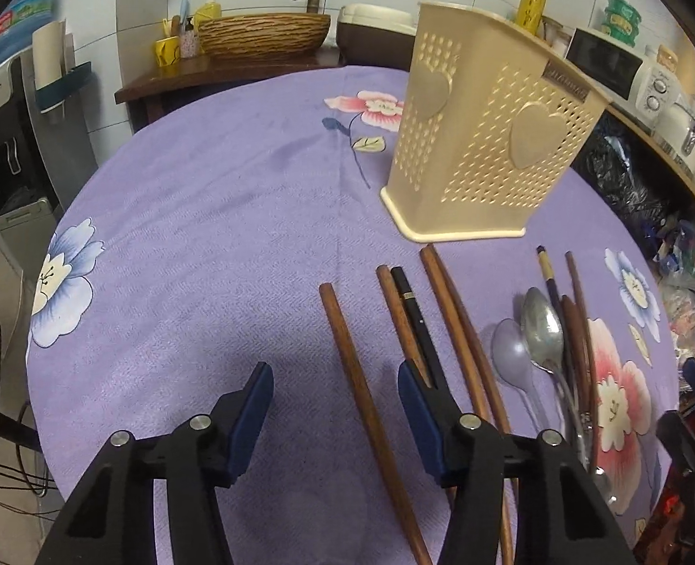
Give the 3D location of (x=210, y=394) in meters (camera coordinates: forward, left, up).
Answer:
(0.116, 0.063, -0.052)

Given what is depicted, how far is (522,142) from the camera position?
139mm

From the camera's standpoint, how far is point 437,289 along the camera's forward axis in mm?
171

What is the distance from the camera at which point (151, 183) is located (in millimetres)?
198

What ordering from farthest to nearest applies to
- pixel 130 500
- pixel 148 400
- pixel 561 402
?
pixel 561 402
pixel 148 400
pixel 130 500

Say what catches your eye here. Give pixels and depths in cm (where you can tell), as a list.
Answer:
- water dispenser (4, 131)
- basket sink (265, 34)
- purple flowered tablecloth (203, 221): 17.9 cm
- beige perforated utensil holder (482, 140): 13.6 cm
- black chopstick (418, 327): 15.1 cm

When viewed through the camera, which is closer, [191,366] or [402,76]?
[191,366]

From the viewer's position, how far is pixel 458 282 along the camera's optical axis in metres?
0.182

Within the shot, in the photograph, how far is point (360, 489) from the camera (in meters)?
0.102

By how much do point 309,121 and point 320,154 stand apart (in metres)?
0.084

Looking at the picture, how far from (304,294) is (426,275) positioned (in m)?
0.079

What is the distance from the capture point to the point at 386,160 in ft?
0.857

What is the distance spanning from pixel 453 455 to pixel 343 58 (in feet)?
2.712

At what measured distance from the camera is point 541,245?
231 millimetres

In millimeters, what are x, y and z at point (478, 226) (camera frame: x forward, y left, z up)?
(205, -101, 44)

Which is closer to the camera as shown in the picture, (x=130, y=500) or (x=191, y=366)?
(x=130, y=500)

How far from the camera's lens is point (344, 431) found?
0.387 feet

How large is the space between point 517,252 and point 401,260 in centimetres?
11.4
